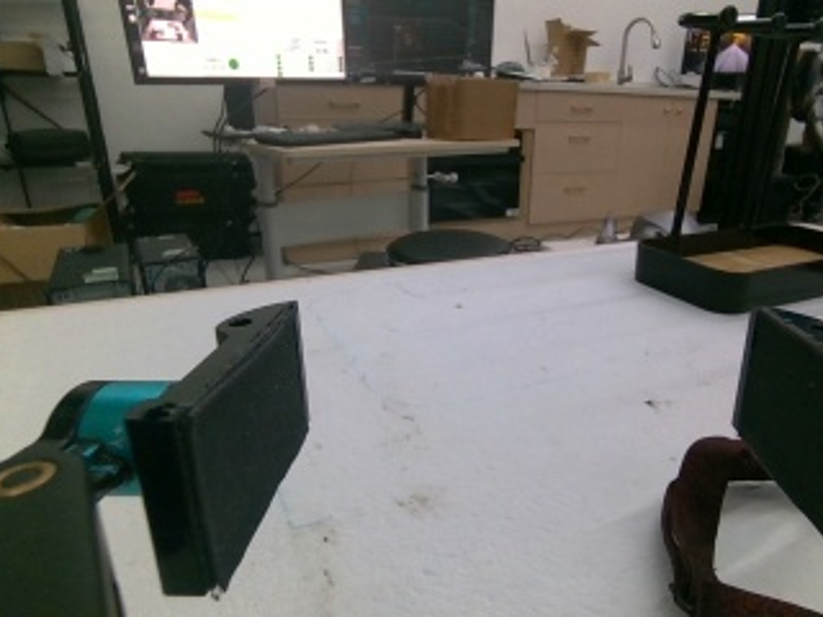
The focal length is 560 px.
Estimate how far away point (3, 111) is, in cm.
240.7
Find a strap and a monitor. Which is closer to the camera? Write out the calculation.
Strap: pixel (698, 512), depth ≈ 16.8 cm
Monitor: pixel (235, 37), depth ≈ 148.3 cm
Compare the depths: 16.8 < 148.3
Closer to the camera: strap
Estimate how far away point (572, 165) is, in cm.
304.0
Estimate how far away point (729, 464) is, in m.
0.175
